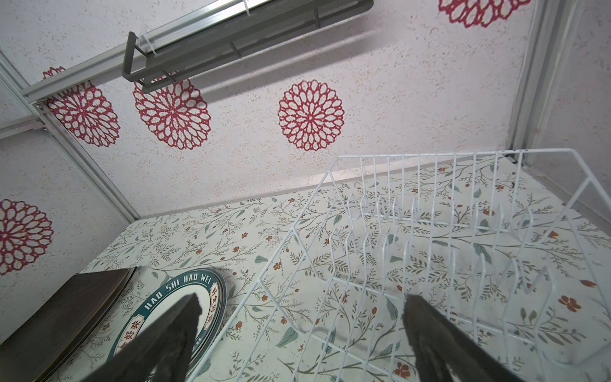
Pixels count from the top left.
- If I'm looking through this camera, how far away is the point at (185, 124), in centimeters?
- The point at (185, 124) appears at a camera distance of 59.6 cm.
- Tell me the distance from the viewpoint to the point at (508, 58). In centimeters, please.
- The point at (508, 58) has a depth from the camera of 43.1 cm.
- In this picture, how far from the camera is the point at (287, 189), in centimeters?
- Along the camera's viewing axis, the point at (287, 189) is 66.0 cm out.
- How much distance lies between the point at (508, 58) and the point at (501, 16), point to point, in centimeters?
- The distance from the point at (508, 58) to the point at (501, 16) is 7.7 cm.
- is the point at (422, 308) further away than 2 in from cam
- yes
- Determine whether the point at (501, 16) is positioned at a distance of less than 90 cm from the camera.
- yes
